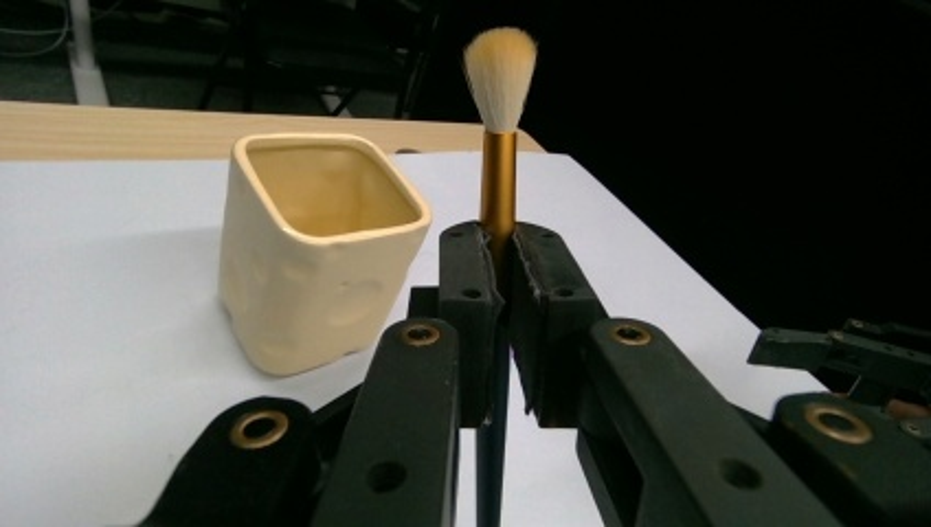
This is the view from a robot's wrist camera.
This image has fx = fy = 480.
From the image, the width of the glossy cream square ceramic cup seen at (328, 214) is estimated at 10.4 centimetres.
